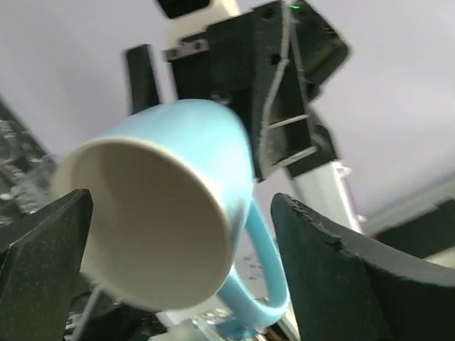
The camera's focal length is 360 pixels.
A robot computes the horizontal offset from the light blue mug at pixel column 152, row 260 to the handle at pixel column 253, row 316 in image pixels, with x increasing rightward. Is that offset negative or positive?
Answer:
positive
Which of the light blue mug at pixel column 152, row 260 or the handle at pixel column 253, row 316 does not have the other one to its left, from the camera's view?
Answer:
the light blue mug
